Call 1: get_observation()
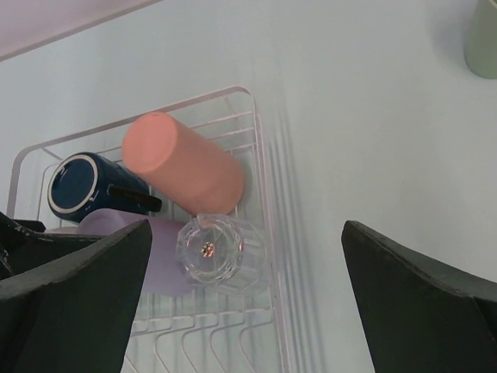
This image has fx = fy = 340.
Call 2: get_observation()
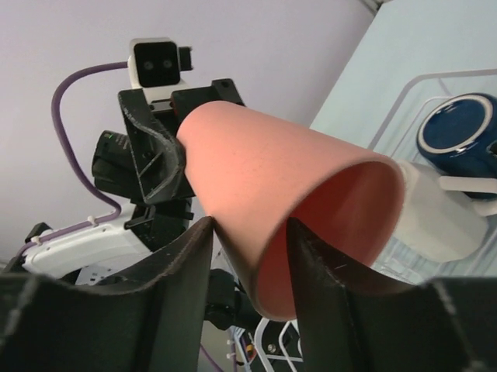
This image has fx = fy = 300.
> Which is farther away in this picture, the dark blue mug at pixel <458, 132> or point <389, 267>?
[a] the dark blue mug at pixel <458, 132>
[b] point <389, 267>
b
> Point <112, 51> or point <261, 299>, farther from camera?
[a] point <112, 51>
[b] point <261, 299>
a
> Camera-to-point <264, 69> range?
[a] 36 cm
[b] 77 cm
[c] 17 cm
b
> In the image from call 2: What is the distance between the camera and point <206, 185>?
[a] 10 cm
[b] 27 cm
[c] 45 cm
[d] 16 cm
d
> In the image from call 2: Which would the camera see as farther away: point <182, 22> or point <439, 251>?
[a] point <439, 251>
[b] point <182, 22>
b
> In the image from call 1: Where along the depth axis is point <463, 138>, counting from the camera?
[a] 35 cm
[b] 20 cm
a
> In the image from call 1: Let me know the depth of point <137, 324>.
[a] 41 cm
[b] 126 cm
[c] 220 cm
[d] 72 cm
a
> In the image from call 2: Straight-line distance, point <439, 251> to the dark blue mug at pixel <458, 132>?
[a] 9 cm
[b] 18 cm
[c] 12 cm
c
